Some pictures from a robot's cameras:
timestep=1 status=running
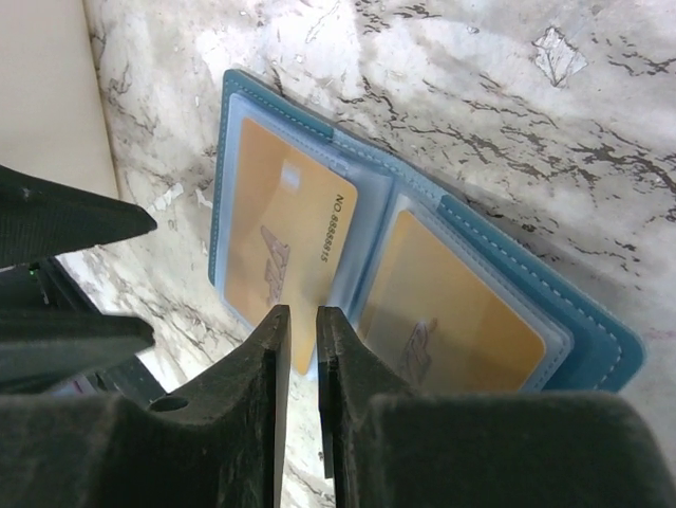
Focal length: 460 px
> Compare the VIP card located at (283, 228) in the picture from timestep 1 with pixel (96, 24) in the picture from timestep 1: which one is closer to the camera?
the VIP card located at (283, 228) in the picture from timestep 1
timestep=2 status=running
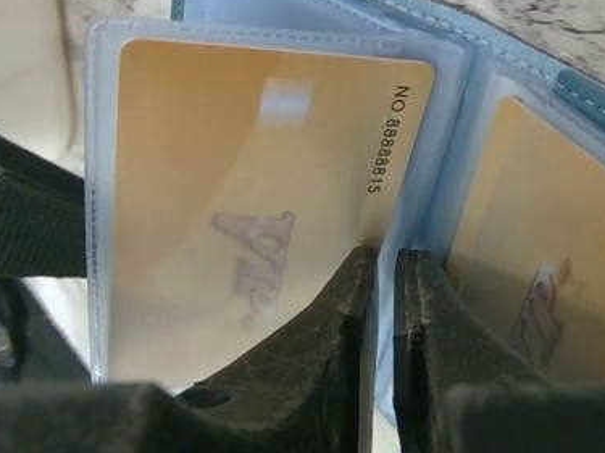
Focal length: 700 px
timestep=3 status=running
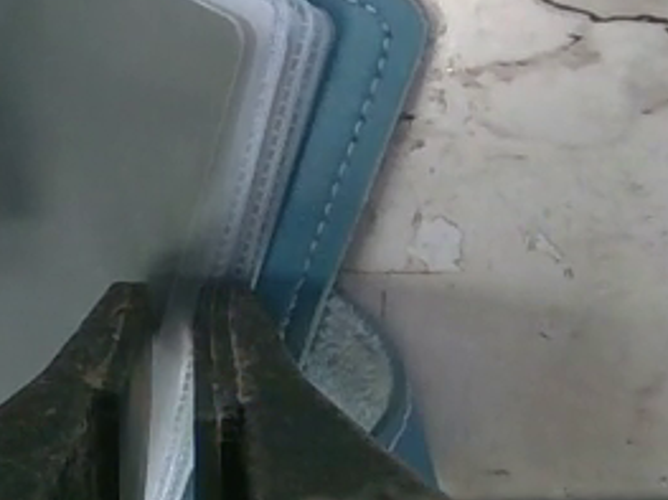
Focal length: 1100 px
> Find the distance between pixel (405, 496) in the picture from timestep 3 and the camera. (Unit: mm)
about 80 millimetres
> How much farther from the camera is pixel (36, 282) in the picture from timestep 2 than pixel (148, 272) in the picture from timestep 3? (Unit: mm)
222 millimetres
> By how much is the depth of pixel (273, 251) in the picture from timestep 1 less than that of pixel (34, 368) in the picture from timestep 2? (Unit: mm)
251 millimetres
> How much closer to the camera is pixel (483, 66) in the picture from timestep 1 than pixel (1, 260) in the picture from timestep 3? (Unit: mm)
55 millimetres
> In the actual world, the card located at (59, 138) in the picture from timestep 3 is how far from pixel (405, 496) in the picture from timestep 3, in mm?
about 89 millimetres
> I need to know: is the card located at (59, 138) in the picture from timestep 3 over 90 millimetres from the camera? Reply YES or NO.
YES
